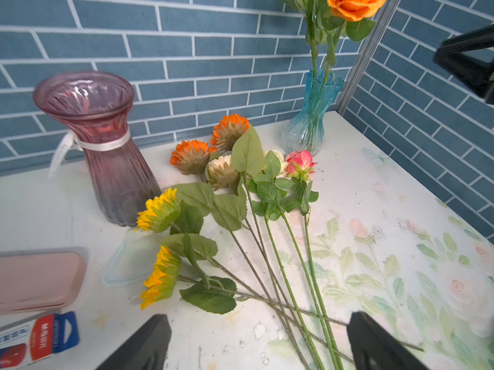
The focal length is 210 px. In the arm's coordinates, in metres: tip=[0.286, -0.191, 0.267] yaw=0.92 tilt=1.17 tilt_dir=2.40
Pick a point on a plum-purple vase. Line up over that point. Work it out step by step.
Plum-purple vase: at (112, 166)
Spot straight below the gripper: (222, 360)
Error right in the picture ≈ -0.185 m
Error up in the picture ≈ 0.200 m
Picture right, in the arm's axes = (cos(yaw), sin(yaw)) = (cos(0.92), sin(0.92)) = (0.606, 0.796)
Picture up, in the arm's axes = (-sin(yaw), cos(yaw)) = (-0.796, 0.606)
Move = error right · picture right + error up · picture up = -0.185 · (0.606, 0.796) + 0.200 · (-0.796, 0.606) = (-0.271, -0.026) m
Target = tip + move = (0.286, -0.191) + (-0.271, -0.026) = (0.015, -0.217) m
Distance to move = √((-0.271)² + (-0.026)²) = 0.272 m
Lined up before moving (within 0.02 m)? 0.272 ≥ 0.02, so no
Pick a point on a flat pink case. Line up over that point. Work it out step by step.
Flat pink case: at (22, 281)
Spot straight below the gripper: (222, 360)
Error right in the picture ≈ -0.279 m
Error up in the picture ≈ 0.076 m
Picture right, in the arm's axes = (cos(yaw), sin(yaw)) = (cos(0.92), sin(0.92)) = (0.606, 0.796)
Picture up, in the arm's axes = (-sin(yaw), cos(yaw)) = (-0.796, 0.606)
Move = error right · picture right + error up · picture up = -0.279 · (0.606, 0.796) + 0.076 · (-0.796, 0.606) = (-0.230, -0.176) m
Target = tip + move = (0.286, -0.191) + (-0.230, -0.176) = (0.056, -0.367) m
Distance to move = √((-0.230)² + (-0.176)²) = 0.290 m
Lined up before moving (within 0.02 m)? 0.290 ≥ 0.02, so no
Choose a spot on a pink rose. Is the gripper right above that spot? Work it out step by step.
Pink rose: at (301, 161)
Spot straight below the gripper: (222, 360)
Error right in the picture ≈ 0.144 m
Error up in the picture ≈ 0.356 m
Picture right, in the arm's axes = (cos(yaw), sin(yaw)) = (cos(0.92), sin(0.92)) = (0.606, 0.796)
Picture up, in the arm's axes = (-sin(yaw), cos(yaw)) = (-0.796, 0.606)
Move = error right · picture right + error up · picture up = 0.144 · (0.606, 0.796) + 0.356 · (-0.796, 0.606) = (-0.196, 0.330) m
Target = tip + move = (0.286, -0.191) + (-0.196, 0.330) = (0.090, 0.139) m
Distance to move = √((-0.196)² + 0.330²) = 0.384 m
Lined up (within 0.02 m)? 0.384 ≥ 0.02, so no
